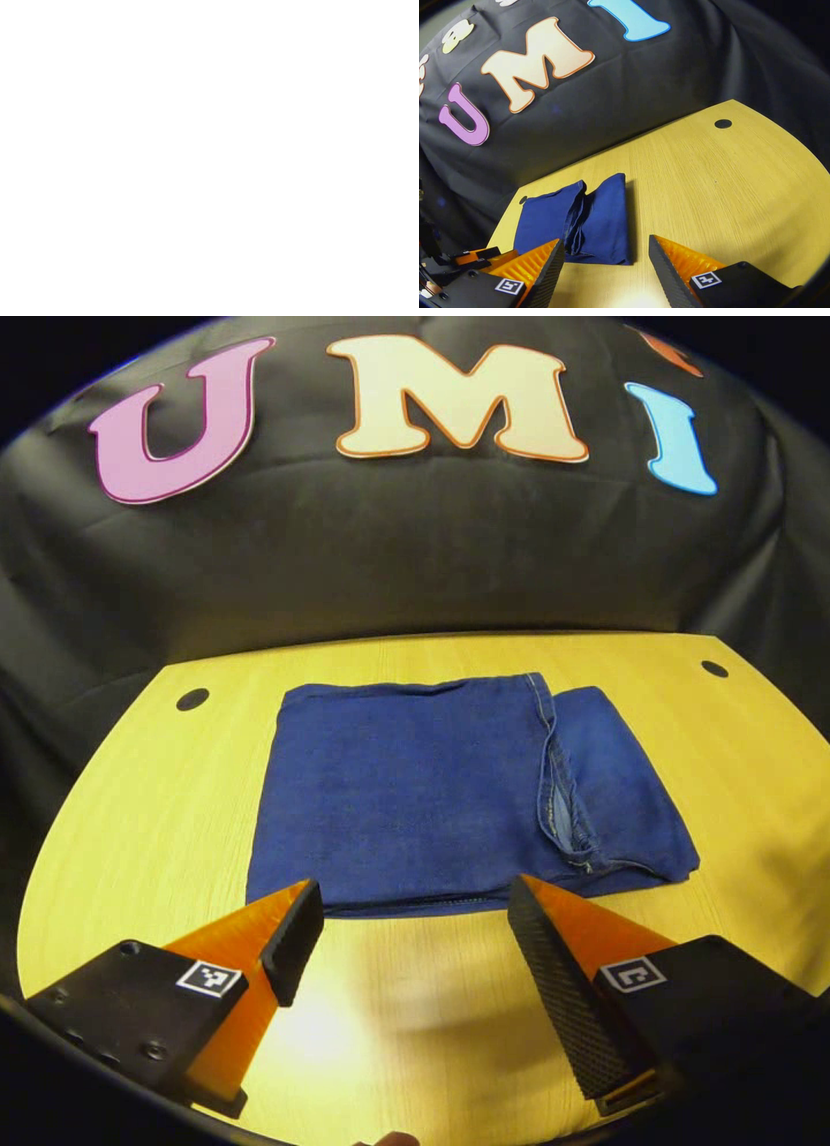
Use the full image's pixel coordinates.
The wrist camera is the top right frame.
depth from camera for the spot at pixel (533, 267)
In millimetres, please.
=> It's about 78 mm away.
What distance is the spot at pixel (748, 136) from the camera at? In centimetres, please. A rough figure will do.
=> It's 39 cm away.
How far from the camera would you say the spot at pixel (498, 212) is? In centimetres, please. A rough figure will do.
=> Roughly 83 cm.
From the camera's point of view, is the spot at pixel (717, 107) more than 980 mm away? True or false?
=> false
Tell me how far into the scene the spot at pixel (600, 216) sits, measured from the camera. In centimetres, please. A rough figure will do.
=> About 34 cm from the camera.
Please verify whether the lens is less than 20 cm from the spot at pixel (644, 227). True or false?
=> false
